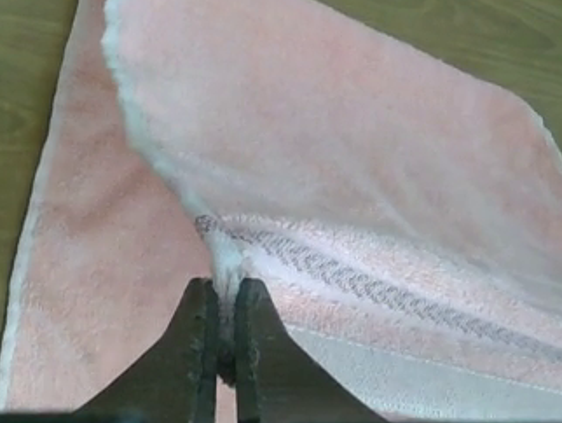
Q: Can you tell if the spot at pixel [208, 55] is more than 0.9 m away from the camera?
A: no
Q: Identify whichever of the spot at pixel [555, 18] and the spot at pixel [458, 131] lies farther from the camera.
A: spot at pixel [555, 18]
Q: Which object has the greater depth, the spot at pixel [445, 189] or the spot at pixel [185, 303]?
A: spot at pixel [445, 189]
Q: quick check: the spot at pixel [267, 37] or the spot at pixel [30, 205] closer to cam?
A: spot at pixel [30, 205]
